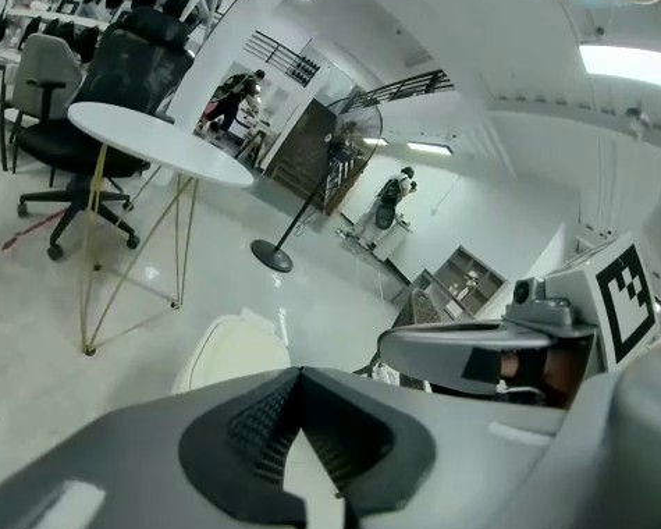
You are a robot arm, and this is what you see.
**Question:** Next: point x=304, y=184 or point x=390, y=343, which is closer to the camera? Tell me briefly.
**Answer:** In the depth comparison of point x=304, y=184 and point x=390, y=343, the closer one is point x=390, y=343.

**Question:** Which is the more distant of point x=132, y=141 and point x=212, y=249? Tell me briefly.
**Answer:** In this photo, of point x=132, y=141 and point x=212, y=249, the more distant one is point x=212, y=249.

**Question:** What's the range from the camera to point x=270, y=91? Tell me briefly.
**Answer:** The distance between the lens and point x=270, y=91 is 537 cm.

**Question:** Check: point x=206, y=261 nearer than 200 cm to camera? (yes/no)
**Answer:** Yes.

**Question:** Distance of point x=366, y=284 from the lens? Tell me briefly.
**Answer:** The estimated depth of point x=366, y=284 from the camera is 285 cm.

